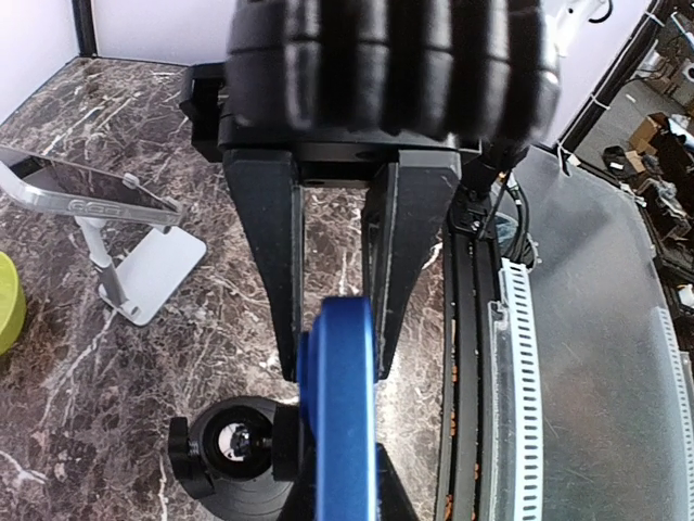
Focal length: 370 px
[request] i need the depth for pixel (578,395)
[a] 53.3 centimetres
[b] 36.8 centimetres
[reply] [b]
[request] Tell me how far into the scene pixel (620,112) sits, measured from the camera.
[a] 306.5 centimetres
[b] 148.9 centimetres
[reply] [a]
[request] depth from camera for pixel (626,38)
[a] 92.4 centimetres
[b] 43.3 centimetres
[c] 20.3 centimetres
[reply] [b]
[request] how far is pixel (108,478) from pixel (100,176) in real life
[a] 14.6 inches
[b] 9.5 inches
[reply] [b]
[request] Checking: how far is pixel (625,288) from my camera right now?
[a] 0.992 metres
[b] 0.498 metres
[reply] [b]
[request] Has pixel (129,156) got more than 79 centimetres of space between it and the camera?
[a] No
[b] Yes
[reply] [a]
